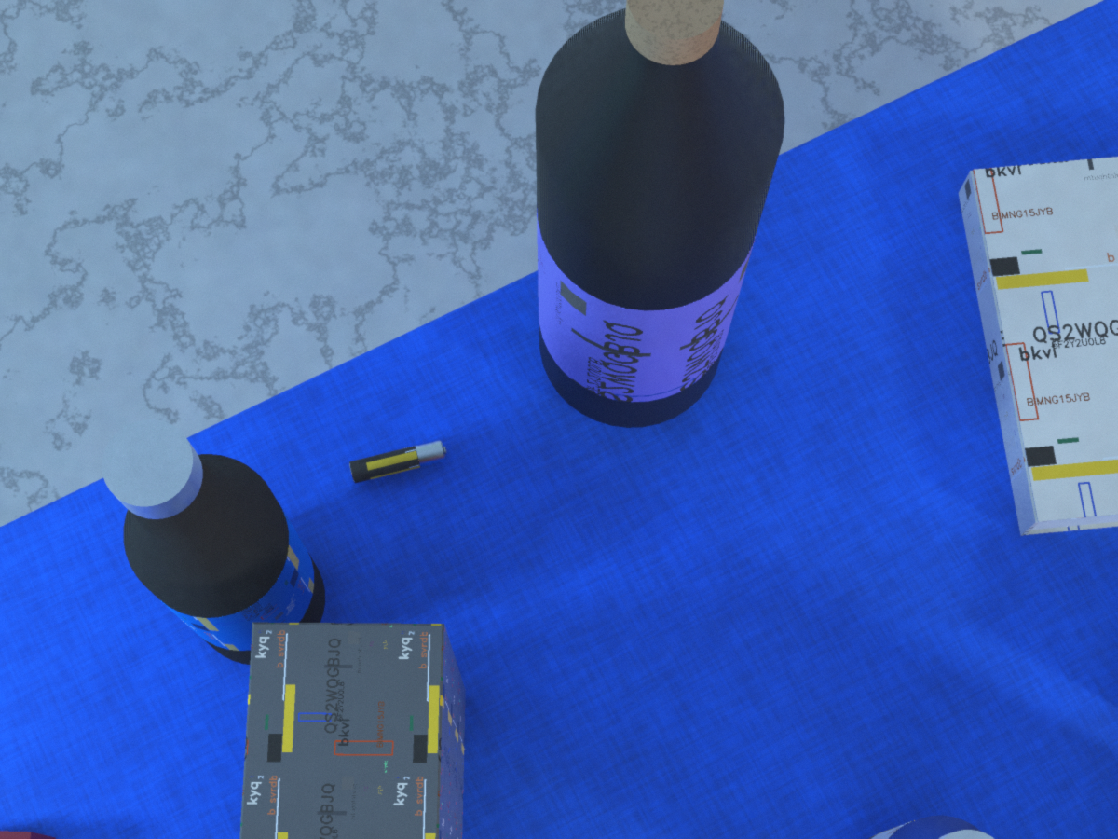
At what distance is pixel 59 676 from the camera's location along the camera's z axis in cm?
77.7

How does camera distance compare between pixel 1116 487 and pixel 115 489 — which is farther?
pixel 1116 487

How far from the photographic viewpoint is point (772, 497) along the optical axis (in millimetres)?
803

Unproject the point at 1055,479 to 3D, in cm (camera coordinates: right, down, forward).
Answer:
(22.5, 2.7, 77.9)

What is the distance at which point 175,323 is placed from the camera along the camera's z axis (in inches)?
66.32

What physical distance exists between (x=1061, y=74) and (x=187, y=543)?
514 millimetres

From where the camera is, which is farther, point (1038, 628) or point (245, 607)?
point (1038, 628)

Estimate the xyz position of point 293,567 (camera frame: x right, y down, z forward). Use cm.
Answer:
(-10.7, 6.0, 69.4)

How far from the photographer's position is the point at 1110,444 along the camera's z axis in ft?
2.572

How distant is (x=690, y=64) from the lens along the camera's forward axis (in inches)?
21.32

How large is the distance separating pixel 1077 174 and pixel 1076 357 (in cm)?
9.3

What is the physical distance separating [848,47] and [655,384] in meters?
1.121

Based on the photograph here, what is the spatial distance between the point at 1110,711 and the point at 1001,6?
3.887ft

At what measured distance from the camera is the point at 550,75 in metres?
0.602

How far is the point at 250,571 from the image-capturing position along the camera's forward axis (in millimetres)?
644

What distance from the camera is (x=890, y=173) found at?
2.798ft

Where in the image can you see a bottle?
(209, 538)
